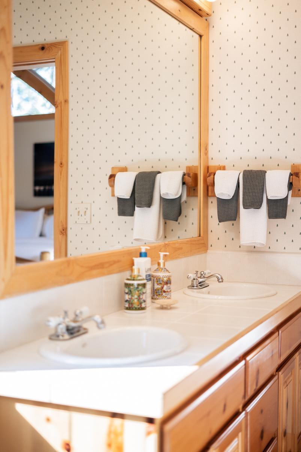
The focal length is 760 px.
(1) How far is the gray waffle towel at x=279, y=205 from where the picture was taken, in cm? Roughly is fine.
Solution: 329 centimeters.
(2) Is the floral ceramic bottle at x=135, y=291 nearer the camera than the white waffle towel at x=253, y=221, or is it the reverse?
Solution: The floral ceramic bottle.
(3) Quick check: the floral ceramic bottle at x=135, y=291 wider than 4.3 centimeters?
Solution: Yes.
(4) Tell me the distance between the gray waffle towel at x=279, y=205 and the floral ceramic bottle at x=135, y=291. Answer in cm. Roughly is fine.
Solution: 95 centimeters.
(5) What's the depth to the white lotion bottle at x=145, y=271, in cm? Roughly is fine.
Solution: 274 centimeters.
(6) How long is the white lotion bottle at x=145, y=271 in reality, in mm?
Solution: 216 millimeters.
